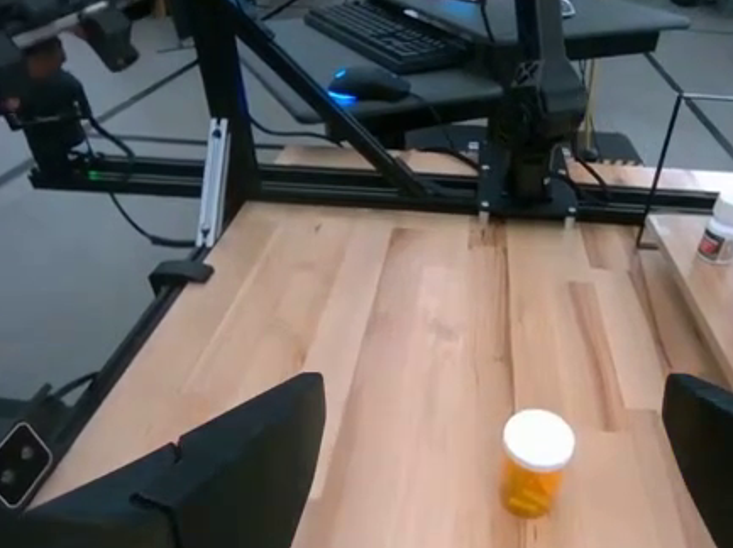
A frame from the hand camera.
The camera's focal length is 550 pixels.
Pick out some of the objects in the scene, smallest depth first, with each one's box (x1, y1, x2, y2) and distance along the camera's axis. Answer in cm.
1. clear bottle white cap: [503, 409, 576, 472]; 35.0 cm
2. black computer mouse: [328, 66, 411, 101]; 81.9 cm
3. black keyboard: [305, 3, 471, 74]; 97.5 cm

